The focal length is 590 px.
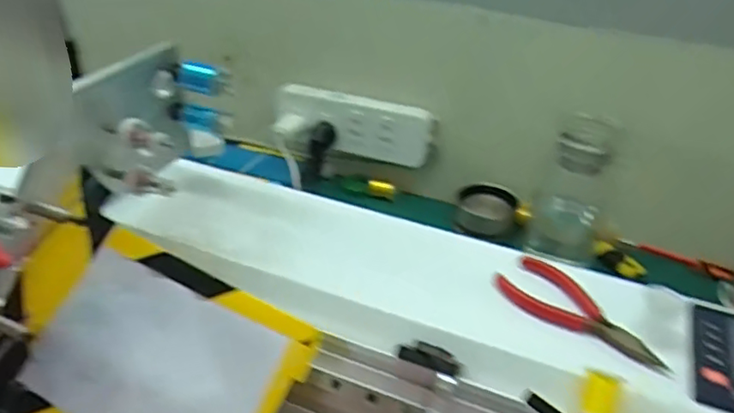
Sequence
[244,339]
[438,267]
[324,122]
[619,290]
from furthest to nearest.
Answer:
1. [324,122]
2. [438,267]
3. [619,290]
4. [244,339]

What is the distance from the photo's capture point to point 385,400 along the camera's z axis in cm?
38.4

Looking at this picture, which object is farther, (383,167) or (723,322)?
(383,167)

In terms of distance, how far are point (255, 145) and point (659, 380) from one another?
61.4 cm

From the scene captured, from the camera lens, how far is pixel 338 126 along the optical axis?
0.775 meters

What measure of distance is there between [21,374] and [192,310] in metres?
0.131

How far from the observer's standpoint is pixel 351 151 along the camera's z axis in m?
0.777

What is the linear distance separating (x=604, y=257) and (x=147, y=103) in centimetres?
50.8

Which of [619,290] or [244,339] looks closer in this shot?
[244,339]

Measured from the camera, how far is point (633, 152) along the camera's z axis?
32.17 inches

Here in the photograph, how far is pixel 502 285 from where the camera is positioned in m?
0.444

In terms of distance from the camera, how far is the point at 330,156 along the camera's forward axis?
0.793 m

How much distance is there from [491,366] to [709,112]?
577 millimetres

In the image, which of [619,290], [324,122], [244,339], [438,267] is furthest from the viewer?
[324,122]

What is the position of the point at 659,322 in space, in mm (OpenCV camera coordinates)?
(203, 81, 411)

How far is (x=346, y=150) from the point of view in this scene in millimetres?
777

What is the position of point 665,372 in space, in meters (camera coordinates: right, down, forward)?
(0.191, 0.106, 0.380)

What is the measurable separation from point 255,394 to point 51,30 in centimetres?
74.3

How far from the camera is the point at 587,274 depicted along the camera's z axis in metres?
0.449

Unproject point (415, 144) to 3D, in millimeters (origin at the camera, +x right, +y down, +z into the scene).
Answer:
(61, -79, 750)

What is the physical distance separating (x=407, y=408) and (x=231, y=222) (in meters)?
0.221

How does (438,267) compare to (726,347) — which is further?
(438,267)

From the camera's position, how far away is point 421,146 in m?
0.751
